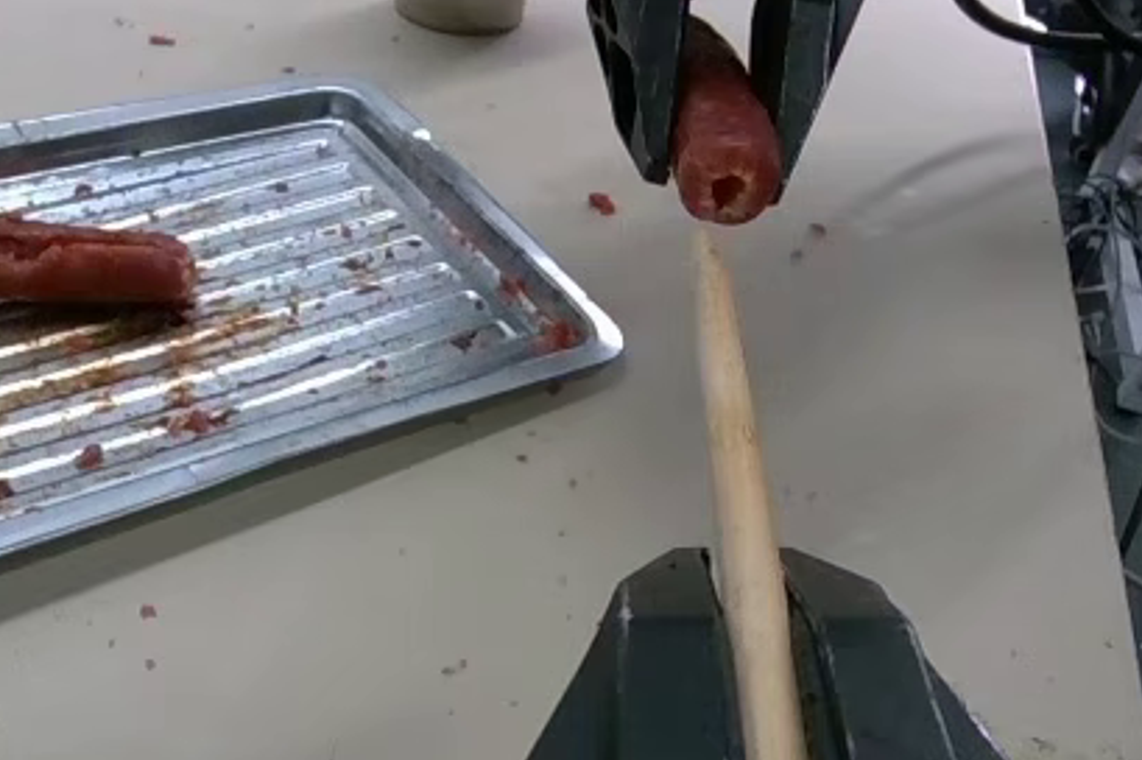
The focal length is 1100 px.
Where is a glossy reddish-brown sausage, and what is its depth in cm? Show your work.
Position in the image: (727, 143)
Endpoints: (677, 120), (769, 120)
Apparent span = 769 − 677 = 92 px
True span ≈ 1.4 cm
Distance from the camera = focal length × true span / apparent span = 1100 × 1.4 / 92 = 16.7 cm
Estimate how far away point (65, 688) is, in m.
0.179
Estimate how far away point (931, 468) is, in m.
0.257
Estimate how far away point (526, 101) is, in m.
0.362
